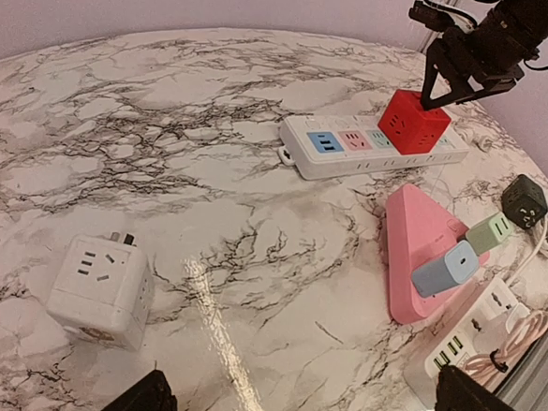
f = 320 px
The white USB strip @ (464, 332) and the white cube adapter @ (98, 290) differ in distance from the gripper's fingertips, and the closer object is the white cube adapter.
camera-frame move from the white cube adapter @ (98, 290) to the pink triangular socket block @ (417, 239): 22.4 centimetres to the right, 2.6 centimetres up and 11.9 centimetres forward
